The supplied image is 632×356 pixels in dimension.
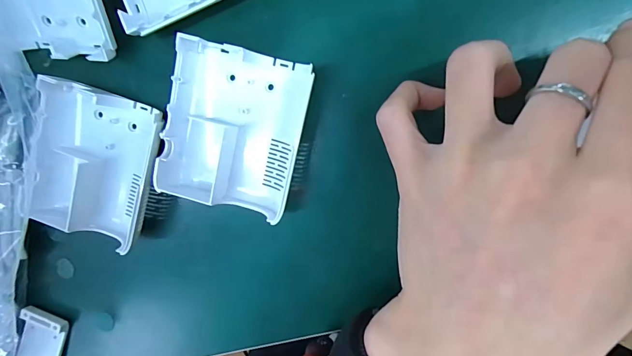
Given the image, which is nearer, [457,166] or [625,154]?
[625,154]

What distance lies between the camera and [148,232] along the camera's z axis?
0.675ft

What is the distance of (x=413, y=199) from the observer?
0.470ft

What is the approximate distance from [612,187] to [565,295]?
0.034 meters

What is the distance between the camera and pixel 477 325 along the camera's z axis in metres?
0.117

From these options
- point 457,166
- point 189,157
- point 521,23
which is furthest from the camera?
point 189,157

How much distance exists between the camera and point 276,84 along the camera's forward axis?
0.593 feet

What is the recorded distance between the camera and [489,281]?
0.116m

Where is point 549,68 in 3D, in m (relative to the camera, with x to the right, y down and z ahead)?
(0.081, -0.038, 0.125)

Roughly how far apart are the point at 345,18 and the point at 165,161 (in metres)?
0.116

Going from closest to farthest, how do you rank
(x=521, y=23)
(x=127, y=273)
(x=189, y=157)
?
(x=521, y=23)
(x=189, y=157)
(x=127, y=273)

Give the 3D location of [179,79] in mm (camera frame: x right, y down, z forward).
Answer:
(-67, -48, 175)

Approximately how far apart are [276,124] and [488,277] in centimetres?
11.8

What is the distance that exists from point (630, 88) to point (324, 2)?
129mm

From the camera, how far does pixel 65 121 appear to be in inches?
7.90

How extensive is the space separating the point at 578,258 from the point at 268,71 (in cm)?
14.6

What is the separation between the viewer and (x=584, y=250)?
0.104 meters

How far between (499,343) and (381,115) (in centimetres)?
9.4

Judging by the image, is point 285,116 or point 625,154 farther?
point 285,116

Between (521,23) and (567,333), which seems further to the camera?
(521,23)

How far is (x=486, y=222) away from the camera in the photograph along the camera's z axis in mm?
118

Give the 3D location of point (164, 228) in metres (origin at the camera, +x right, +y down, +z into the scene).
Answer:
(-0.089, 0.029, 0.210)

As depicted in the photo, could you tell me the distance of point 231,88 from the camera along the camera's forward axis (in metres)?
0.185
